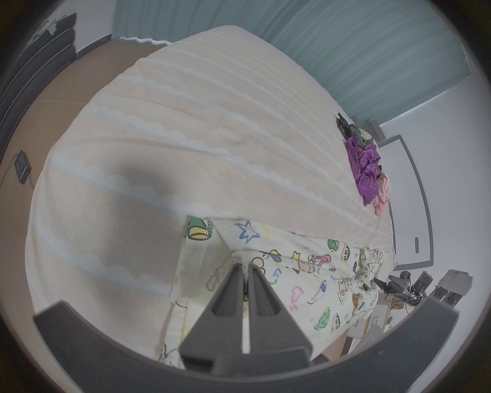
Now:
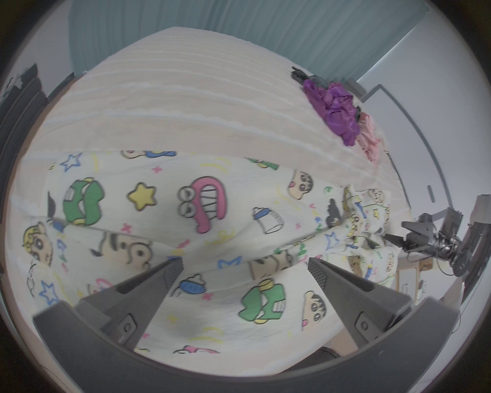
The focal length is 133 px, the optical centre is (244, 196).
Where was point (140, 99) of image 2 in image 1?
[257, 152]
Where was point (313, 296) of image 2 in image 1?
[336, 316]
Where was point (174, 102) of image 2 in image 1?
[285, 168]
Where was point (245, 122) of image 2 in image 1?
[323, 197]
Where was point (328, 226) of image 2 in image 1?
[352, 278]
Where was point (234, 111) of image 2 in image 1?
[318, 185]
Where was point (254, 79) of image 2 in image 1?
[321, 137]
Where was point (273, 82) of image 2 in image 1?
[330, 138]
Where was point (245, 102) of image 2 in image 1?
[322, 172]
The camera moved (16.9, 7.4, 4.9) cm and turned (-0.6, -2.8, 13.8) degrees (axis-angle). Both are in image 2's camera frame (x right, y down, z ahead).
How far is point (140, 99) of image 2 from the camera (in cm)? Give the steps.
Match in image 1: (257, 152)
Lens distortion: too large to triangulate
Depth ~ 13.9 cm
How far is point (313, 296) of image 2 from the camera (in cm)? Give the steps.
Match in image 1: (336, 316)
Lens distortion: too large to triangulate
Depth ~ 11.5 cm
